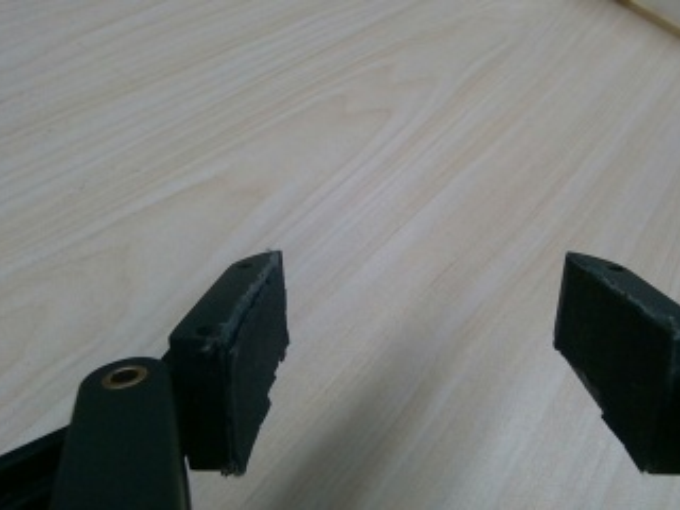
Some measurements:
Which of these is closer to the viewer: the spot at (264, 137) or the spot at (285, 383)?
Answer: the spot at (285, 383)
Depth to the spot at (52, 232), please. (in centimetres)
Answer: Its depth is about 17.2 centimetres.
Find out if the spot at (341, 90) is farther than 50 centimetres from the camera
Return a boolean.
Answer: False
If I'm looking through this camera, how far away is the spot at (593, 317) (centimetres)?
Answer: Estimated at 8.6 centimetres.
